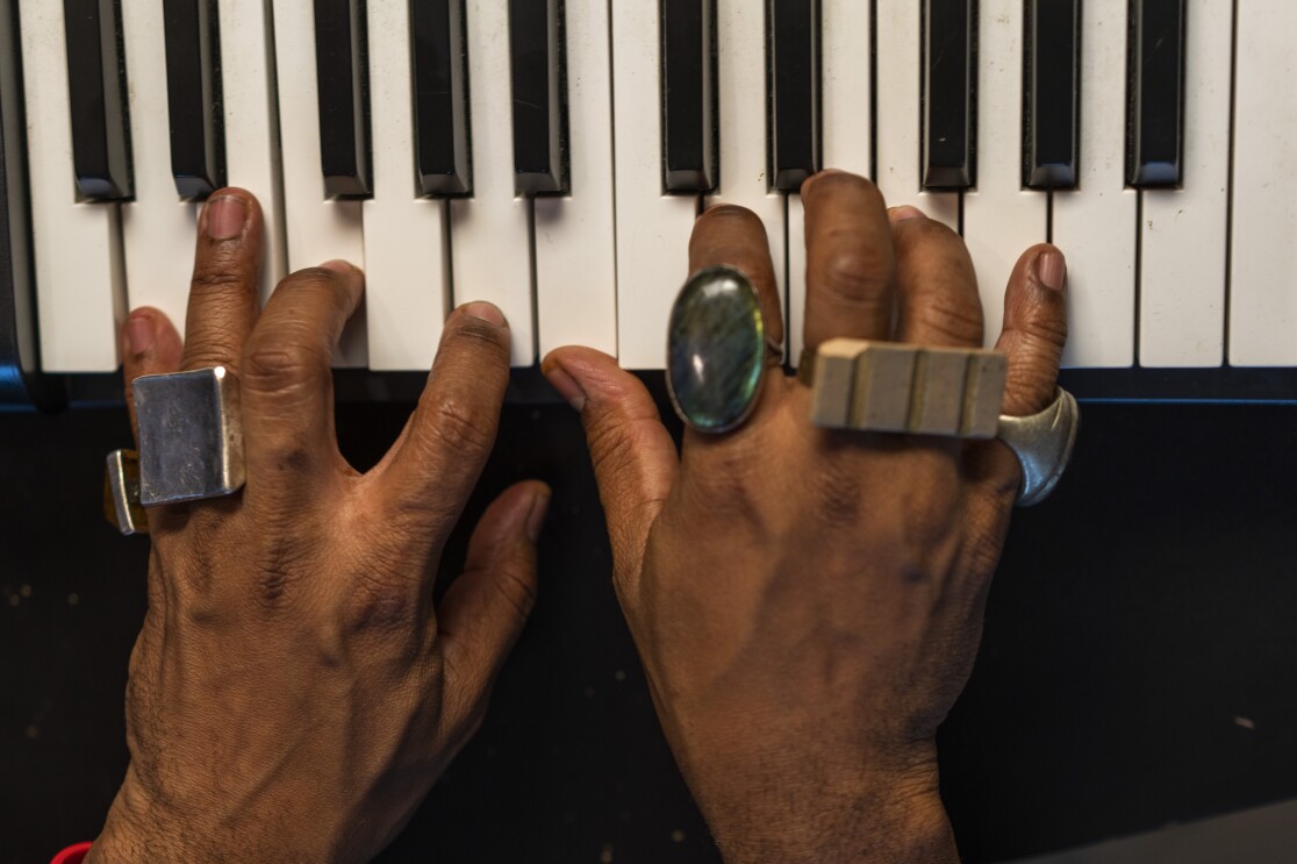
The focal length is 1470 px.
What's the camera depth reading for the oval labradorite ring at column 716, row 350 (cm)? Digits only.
37.8

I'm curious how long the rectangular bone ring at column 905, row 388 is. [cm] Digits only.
4.8

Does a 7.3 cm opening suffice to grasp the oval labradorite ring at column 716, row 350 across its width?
yes

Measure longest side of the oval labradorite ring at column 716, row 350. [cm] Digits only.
4.2

